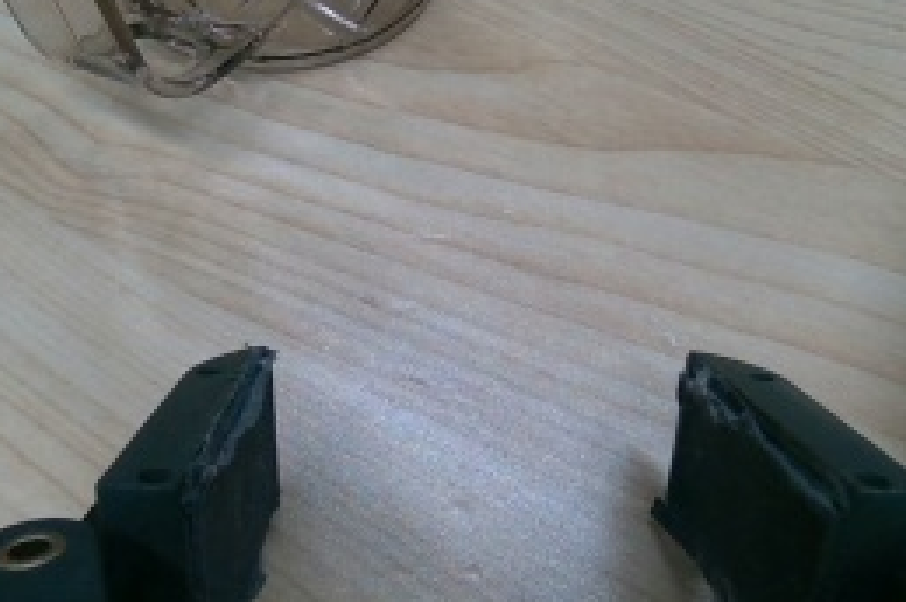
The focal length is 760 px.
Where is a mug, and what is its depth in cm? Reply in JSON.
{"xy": [155, 22], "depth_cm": 14.4}
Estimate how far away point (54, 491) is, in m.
0.109
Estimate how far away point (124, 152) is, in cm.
14.0
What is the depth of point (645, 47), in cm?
15.5
